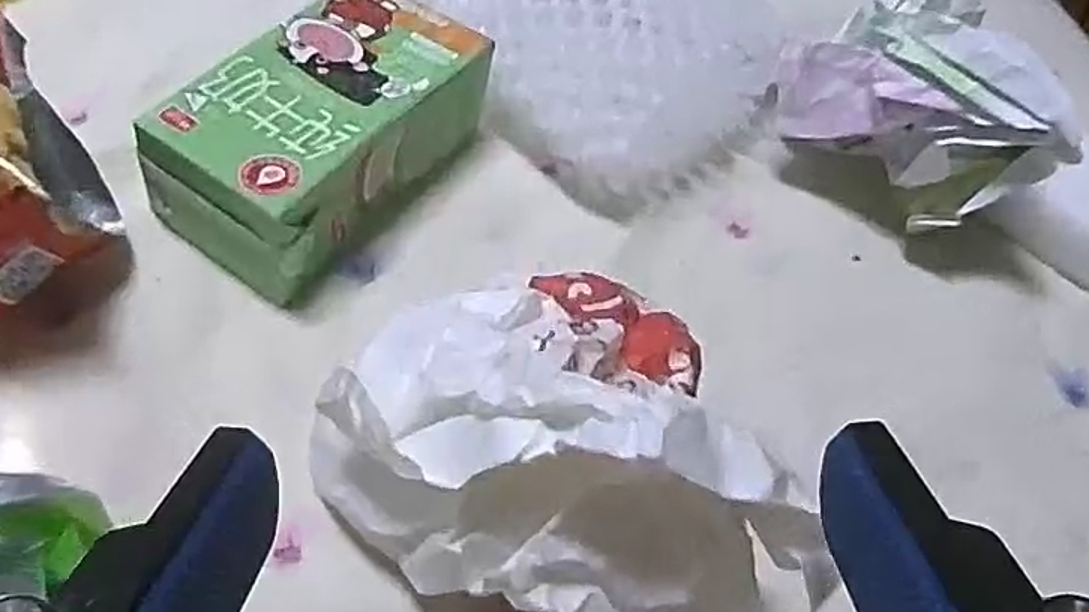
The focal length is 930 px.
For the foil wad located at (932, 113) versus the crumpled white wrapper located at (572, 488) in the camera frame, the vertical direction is up.
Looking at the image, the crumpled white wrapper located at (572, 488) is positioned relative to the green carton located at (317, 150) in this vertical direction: down.
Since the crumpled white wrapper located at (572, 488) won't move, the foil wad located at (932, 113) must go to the left in the image to meet it.
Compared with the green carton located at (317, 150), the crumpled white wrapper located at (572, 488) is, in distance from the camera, closer.
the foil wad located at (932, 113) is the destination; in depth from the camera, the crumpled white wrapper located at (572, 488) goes farther
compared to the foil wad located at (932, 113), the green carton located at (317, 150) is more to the left in this shot.
